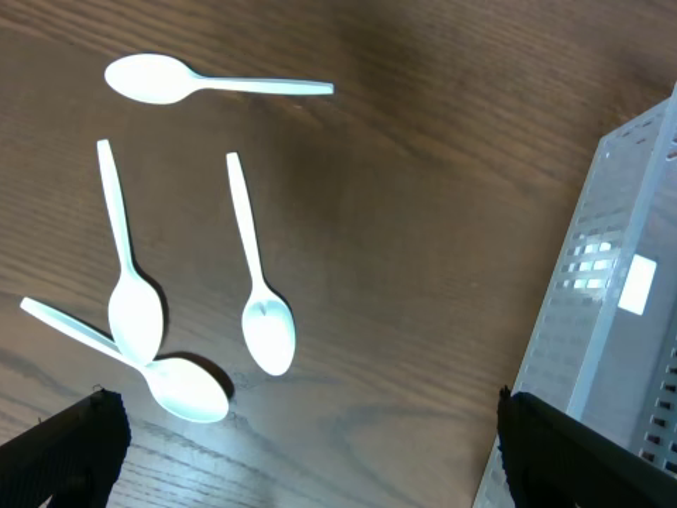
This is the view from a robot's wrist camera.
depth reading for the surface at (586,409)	37 centimeters
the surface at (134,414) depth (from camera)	32 centimeters
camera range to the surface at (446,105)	37 centimeters
